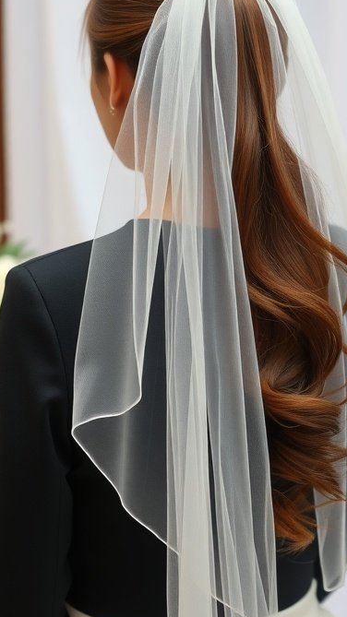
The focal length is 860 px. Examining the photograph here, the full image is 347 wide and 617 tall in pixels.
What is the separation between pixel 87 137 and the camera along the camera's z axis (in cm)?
180

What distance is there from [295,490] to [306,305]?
0.20 metres

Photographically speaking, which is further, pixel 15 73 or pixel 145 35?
pixel 15 73

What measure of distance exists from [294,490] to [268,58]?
15.9 inches

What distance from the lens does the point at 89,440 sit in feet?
2.42

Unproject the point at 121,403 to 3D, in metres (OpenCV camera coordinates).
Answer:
(-0.04, 0.08, 0.72)

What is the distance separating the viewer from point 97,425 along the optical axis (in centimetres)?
74

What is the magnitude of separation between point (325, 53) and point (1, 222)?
2.66ft

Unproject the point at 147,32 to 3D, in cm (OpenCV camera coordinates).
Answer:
(-2, -24, 75)

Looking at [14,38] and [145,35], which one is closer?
[145,35]

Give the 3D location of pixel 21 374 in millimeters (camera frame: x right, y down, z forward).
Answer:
(-130, 56, 747)

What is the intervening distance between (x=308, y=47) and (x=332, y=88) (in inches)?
36.3

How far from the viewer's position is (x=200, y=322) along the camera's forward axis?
28.3 inches

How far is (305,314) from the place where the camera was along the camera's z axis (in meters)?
0.76

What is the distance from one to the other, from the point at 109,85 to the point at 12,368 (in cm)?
28

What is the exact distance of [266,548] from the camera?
769 millimetres

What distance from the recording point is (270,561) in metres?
0.77

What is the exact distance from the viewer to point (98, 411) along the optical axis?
720 millimetres

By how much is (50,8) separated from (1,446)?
123 centimetres

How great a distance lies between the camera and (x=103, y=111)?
2.80 ft

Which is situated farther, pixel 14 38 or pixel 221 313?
pixel 14 38
